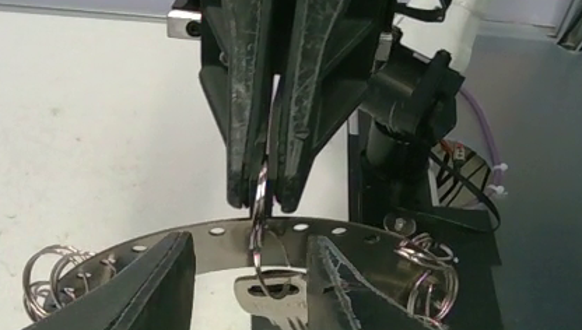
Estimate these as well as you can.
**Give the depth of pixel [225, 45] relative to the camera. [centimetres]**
Looks like 17.6 centimetres.

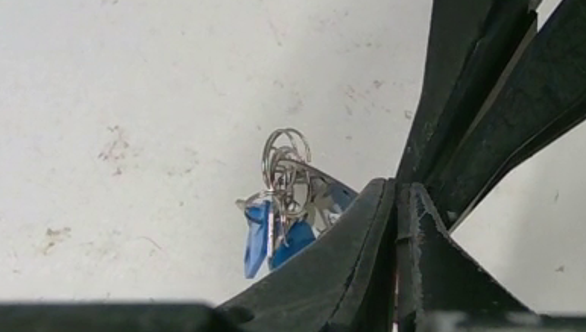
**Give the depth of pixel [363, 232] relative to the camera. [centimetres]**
Looks like 11.0 centimetres.

